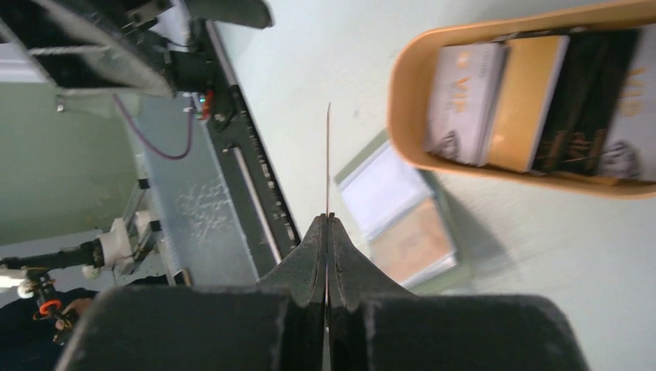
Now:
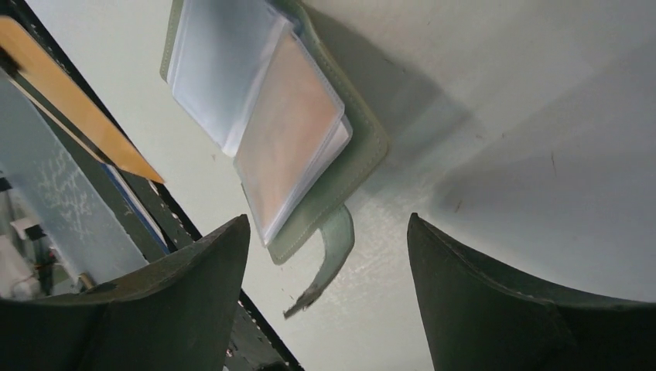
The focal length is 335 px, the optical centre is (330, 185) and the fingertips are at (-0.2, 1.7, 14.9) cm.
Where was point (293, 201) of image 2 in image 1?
[411, 283]
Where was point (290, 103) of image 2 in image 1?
[422, 234]
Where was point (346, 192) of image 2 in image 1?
[443, 287]
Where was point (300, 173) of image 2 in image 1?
[419, 270]
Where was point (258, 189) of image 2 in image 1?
[387, 268]
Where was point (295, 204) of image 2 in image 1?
[412, 285]
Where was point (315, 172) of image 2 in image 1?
[429, 274]
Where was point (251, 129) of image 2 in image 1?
[388, 233]
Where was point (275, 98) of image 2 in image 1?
[412, 226]
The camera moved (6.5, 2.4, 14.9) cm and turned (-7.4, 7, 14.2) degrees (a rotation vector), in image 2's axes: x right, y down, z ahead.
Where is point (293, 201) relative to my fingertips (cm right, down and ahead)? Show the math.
Same point in image 1: (411, 283)
Lens distortion: small
With the camera's turn undone = (411, 283) rotated by (7.4, -7, -14.2) degrees = (383, 219)
Disparity in x = 383 - 293 = 90 px
Pixels from centre = 383 - 330 = 53 px
Depth = (focal length × move right - pixels from centre × move ahead) / disparity = (335 × 6.5 - 53 × 14.9) / 90 = (2177.5 - 789.7) / 90 = 1387.8 / 90 = 15.4 cm
Right of the camera = (x - centre x) × depth / focal length = (293 - 330) × 15.4 / 335 = -1.7 cm
Down from the camera = (y - centre y) × depth / focal length = (201 - 185) × 15.4 / 335 = 0.7 cm
Offset = (right, down, depth) - fingertips = (-1.7, 0.7, 15.4) - (-0.2, 1.7, 14.9) = (-1.5, -1.0, 0.5) cm
Is that point where the fingertips would close? maybe
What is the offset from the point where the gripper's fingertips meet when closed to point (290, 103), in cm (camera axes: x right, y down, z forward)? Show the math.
Same point in image 1: (422, 234)
Lens distortion: small
With the camera's turn undone = (422, 234) rotated by (7.4, -7, -14.2) degrees = (383, 172)
Disparity in x = 383 - 290 = 93 px
Pixels from centre = 383 - 330 = 53 px
Depth = (focal length × move right - pixels from centre × move ahead) / disparity = (335 × 6.5 - 53 × 14.9) / 93 = (2177.5 - 789.7) / 93 = 1387.8 / 93 = 14.9 cm
Right of the camera = (x - centre x) × depth / focal length = (290 - 330) × 14.9 / 335 = -1.8 cm
Down from the camera = (y - centre y) × depth / focal length = (103 - 185) × 14.9 / 335 = -3.6 cm
Offset = (right, down, depth) - fingertips = (-1.8, -3.6, 14.9) - (-0.2, 1.7, 14.9) = (-1.6, -5.3, 0.0) cm
Is that point where the fingertips would close? no
